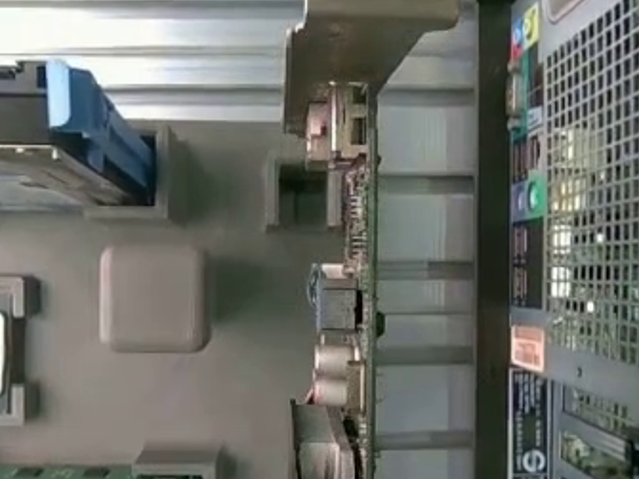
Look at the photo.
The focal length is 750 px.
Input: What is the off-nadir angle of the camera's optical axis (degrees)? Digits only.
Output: 3
